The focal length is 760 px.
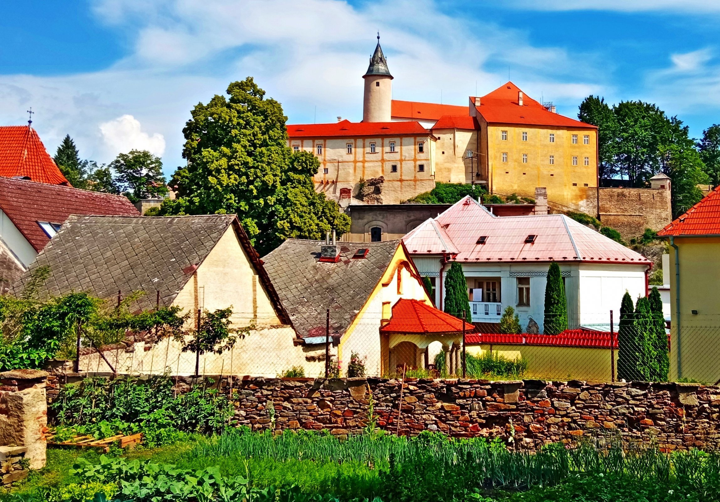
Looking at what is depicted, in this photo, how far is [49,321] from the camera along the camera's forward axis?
41.3ft

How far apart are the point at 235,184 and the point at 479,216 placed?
1286cm

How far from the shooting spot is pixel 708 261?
55.7 ft

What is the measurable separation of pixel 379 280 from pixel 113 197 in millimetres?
9645

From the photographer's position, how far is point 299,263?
21906 millimetres

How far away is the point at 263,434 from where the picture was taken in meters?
11.2

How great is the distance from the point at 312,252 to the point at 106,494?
15.3m

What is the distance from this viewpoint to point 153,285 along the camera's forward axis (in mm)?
14828

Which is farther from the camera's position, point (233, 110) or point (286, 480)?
point (233, 110)

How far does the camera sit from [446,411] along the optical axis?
458 inches

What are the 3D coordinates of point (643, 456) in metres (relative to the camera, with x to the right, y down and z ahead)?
(3.31, 2.40, 8.93)

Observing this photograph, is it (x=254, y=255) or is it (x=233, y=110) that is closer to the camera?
(x=254, y=255)

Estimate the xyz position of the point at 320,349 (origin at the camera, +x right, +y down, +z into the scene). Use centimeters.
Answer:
(-91, 229, 1783)

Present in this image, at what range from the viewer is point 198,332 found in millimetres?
13078

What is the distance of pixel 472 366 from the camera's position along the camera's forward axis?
20.9 m

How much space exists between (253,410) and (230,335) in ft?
9.47

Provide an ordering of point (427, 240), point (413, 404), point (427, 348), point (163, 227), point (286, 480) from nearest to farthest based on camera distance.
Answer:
point (286, 480)
point (413, 404)
point (163, 227)
point (427, 348)
point (427, 240)

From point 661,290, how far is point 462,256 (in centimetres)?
911

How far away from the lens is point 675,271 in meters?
17.6

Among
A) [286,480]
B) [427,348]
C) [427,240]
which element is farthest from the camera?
[427,240]

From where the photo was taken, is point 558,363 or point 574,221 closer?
point 558,363

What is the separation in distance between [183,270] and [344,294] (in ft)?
19.7

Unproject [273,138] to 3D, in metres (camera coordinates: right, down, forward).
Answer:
(-4.21, -5.47, 37.19)
